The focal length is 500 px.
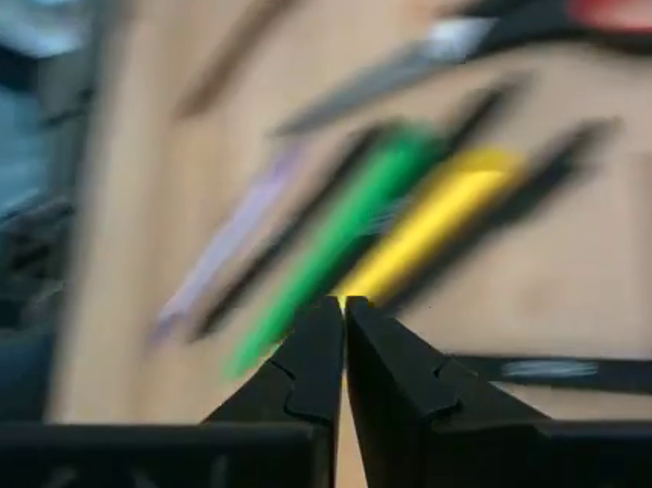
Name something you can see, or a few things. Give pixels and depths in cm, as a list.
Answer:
- red-handled scissors (584,3): 18.2 cm
- black pen (613,371): 15.2 cm

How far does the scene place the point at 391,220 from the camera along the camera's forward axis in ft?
0.671

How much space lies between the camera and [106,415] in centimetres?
27.2

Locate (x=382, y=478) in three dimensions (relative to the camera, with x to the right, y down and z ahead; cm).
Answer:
(0.9, 3.7, 8.0)

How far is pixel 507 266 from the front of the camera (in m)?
0.176

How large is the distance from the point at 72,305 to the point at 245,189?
0.152m

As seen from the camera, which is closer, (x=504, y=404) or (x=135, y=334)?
(x=504, y=404)

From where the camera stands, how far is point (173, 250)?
27.4 centimetres

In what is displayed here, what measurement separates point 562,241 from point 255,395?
0.453 ft

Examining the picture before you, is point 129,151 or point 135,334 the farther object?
point 129,151

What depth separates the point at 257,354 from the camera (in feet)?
0.740

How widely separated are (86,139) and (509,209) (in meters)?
0.300

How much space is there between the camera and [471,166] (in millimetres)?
192

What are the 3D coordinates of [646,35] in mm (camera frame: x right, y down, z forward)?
(107, -70, 169)

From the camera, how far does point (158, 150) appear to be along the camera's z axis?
11.89 inches

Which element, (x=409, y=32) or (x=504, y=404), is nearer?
(x=504, y=404)

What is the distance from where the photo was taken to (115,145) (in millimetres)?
330

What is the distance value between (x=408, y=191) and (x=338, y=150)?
43mm
